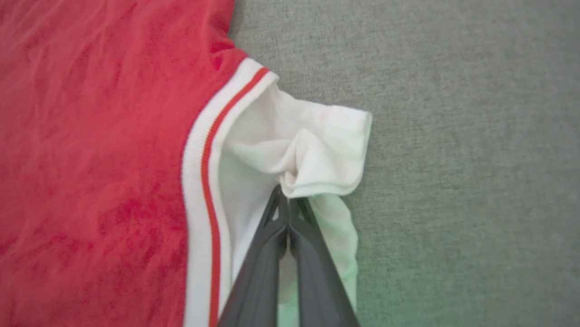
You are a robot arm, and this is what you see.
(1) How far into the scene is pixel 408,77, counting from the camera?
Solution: Roughly 11 centimeters.
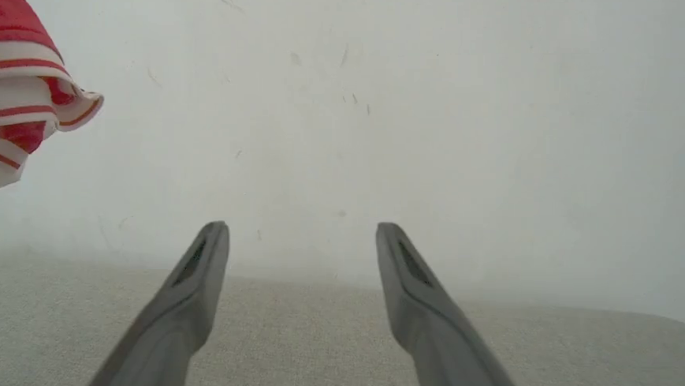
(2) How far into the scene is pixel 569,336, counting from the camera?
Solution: Roughly 41 centimeters.
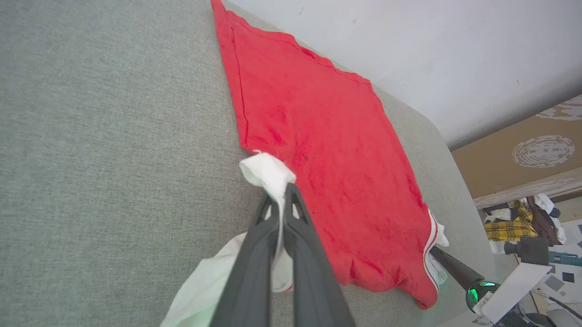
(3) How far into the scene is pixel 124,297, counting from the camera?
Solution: Roughly 14 centimeters.
